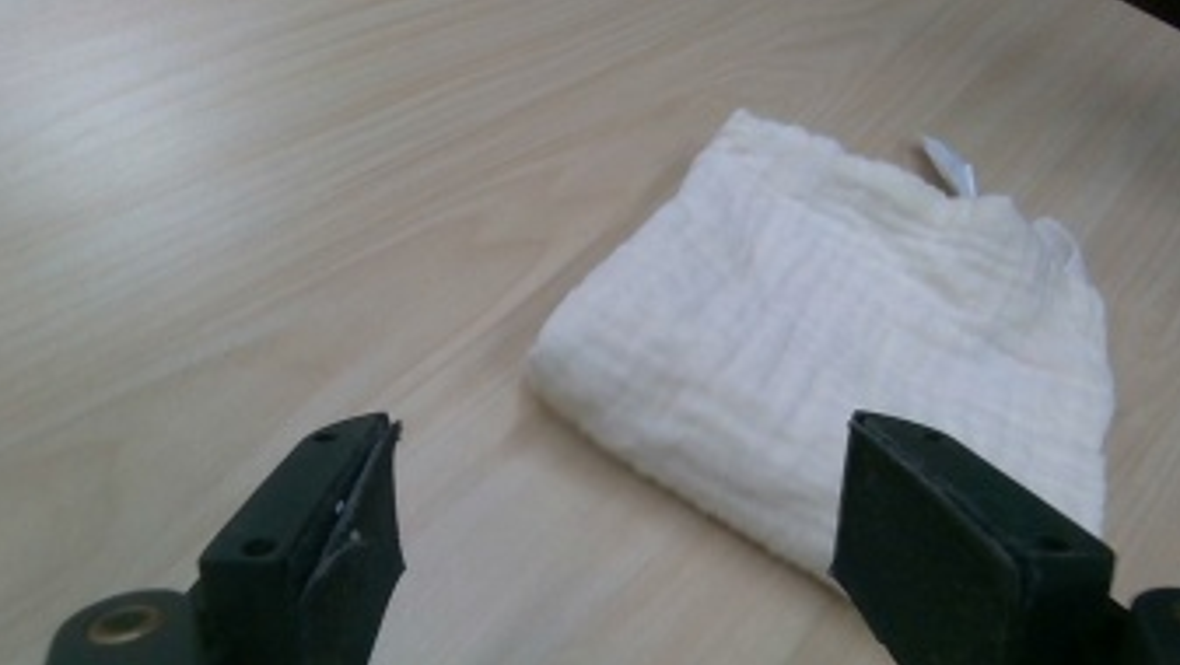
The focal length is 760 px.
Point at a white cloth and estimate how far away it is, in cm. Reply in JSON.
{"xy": [817, 292], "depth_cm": 23.1}
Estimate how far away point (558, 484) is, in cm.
19.6
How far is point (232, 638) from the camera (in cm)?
6.9
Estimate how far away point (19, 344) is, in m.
0.189
